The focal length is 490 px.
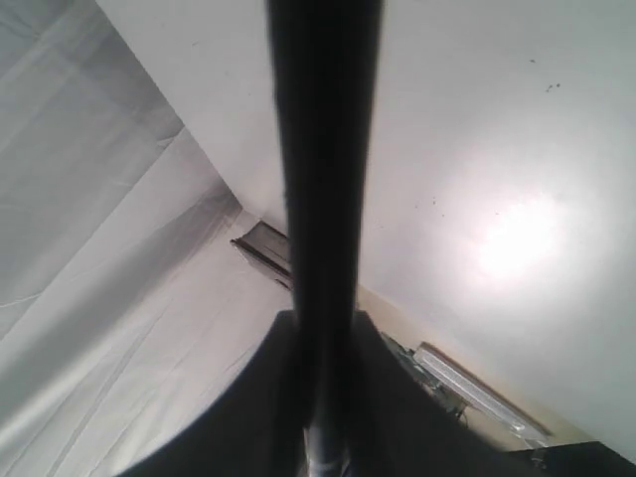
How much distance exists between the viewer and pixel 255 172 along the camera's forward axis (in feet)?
2.193

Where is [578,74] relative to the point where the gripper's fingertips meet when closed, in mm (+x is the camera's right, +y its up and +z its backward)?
(109, 92, -90)

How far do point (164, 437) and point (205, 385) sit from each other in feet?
0.534

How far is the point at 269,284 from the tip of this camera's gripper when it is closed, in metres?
1.318

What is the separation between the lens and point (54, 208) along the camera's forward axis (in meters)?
0.690

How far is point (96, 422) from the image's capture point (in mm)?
1018

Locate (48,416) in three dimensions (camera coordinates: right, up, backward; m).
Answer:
(-0.482, -0.361, -0.887)

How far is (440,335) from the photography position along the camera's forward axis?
0.771m

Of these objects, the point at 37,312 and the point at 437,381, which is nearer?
the point at 37,312

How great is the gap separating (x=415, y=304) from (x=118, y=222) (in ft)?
1.618

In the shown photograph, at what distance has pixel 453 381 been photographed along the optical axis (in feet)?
3.217

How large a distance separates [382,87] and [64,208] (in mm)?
567

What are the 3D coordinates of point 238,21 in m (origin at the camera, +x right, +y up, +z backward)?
(-0.056, 0.140, -0.355)

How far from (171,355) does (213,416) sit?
3.793 feet

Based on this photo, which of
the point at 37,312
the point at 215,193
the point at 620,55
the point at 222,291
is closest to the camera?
the point at 620,55

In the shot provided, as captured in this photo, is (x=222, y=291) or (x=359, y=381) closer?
(x=359, y=381)

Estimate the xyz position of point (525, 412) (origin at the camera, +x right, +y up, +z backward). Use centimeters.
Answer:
(35.5, -33.7, -84.5)

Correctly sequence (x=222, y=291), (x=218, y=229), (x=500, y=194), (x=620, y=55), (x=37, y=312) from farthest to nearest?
(x=222, y=291), (x=218, y=229), (x=37, y=312), (x=500, y=194), (x=620, y=55)

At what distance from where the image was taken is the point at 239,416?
2.91 inches

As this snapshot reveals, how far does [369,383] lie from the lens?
8.4cm

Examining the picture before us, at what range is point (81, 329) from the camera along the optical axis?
2.813 ft

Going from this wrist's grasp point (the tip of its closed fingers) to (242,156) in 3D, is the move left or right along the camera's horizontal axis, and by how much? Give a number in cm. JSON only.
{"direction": "left", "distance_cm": 9.9}

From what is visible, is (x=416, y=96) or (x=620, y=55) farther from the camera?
(x=416, y=96)

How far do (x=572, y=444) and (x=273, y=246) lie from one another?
60.8 cm

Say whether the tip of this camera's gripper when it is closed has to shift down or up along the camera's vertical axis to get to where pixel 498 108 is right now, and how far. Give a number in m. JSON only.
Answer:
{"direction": "up", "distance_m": 0.088}

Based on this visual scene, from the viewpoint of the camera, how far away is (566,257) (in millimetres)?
337

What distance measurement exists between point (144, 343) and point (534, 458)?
0.881m
